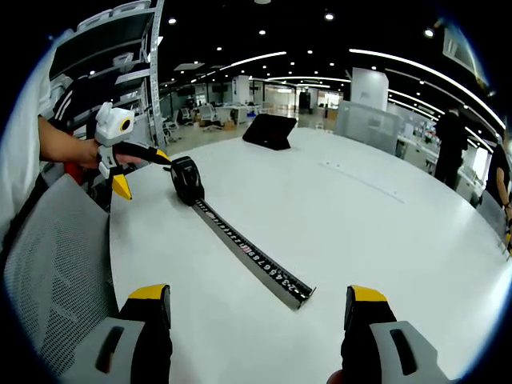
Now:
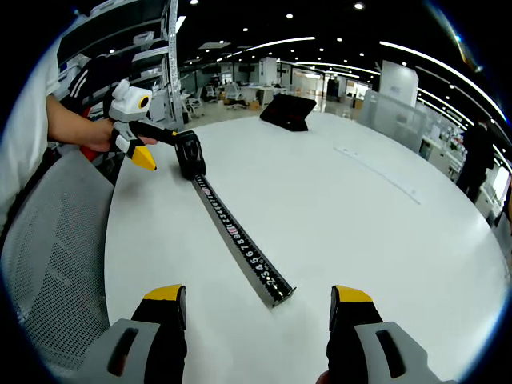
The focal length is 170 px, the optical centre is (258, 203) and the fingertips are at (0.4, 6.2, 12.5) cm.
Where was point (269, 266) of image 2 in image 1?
[287, 275]
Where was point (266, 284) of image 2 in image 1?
[288, 290]
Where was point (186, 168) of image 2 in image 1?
[186, 194]
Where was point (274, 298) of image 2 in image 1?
[299, 300]
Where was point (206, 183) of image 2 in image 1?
[208, 207]
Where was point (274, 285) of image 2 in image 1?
[295, 289]
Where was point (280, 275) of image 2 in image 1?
[299, 281]
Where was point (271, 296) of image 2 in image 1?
[296, 299]
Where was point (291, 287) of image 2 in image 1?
[311, 288]
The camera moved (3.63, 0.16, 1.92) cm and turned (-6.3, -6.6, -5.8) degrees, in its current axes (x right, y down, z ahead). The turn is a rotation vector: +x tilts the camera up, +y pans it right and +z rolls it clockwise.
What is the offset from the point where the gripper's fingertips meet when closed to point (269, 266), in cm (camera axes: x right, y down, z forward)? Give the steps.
Same point in image 1: (287, 275)
Lens distortion: small
Corrected for the turn = (287, 275) rotated by (6.3, 6.6, 5.8) degrees = (300, 259)
Parallax in x = 300 - 269 = 31 px
Pixels from centre = 300 - 258 = 42 px
Depth = (focal length · move right - pixels from centre · move ahead) / parallax = (170 · 3.63 - 42 · 1.92) / 31 = (617.1 - 80.64) / 31 = 536.46 / 31 = 17.3 cm
Right of the camera ≈ 1.2 cm
Down from the camera ≈ 6.8 cm
From the fingertips = (right, down, depth) - fingertips = (1.2, 6.8, 17.3) - (0.4, 6.2, 12.5) = (0.8, 0.6, 4.8) cm
Would closing now pinch that exact spot? no
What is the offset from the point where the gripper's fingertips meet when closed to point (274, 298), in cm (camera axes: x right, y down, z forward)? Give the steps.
Same point in image 1: (299, 300)
Lens distortion: too large to triangulate
Estimated depth ≈ 14.0 cm
Right of the camera ≈ 1.6 cm
Down from the camera ≈ 8.9 cm
From the fingertips = (right, down, depth) - fingertips = (1.6, 8.9, 14.0) - (0.4, 6.2, 12.5) = (1.2, 2.7, 1.5) cm
Would closing now pinch that exact spot? no
